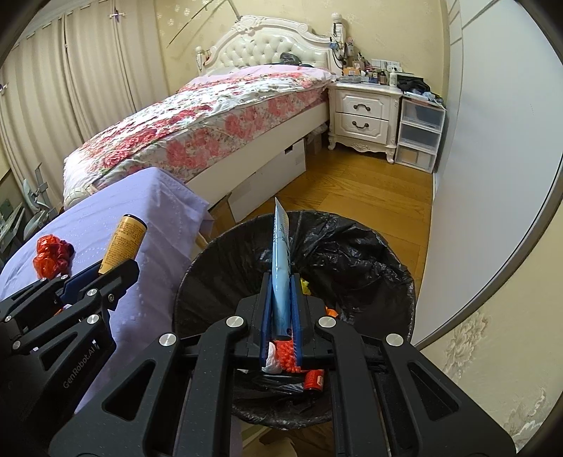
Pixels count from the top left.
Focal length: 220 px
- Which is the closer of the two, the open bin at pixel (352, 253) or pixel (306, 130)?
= open bin at pixel (352, 253)
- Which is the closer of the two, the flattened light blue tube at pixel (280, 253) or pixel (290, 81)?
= flattened light blue tube at pixel (280, 253)
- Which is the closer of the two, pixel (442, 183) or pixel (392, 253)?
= pixel (392, 253)
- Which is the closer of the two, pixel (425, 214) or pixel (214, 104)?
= pixel (214, 104)
